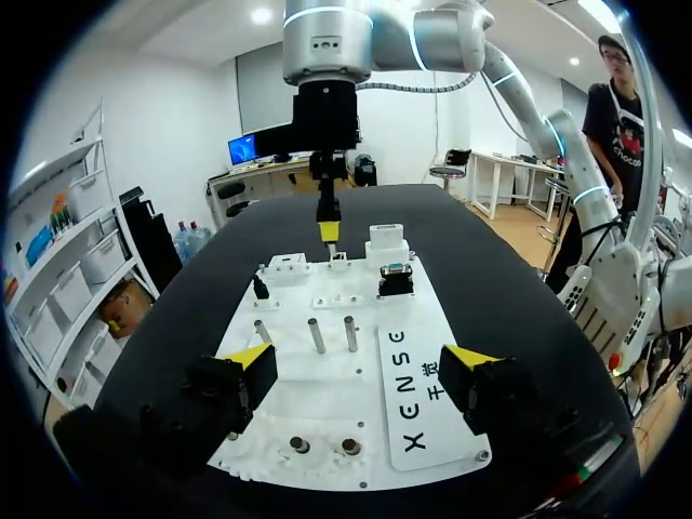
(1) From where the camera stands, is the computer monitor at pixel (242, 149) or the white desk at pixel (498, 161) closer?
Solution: the white desk
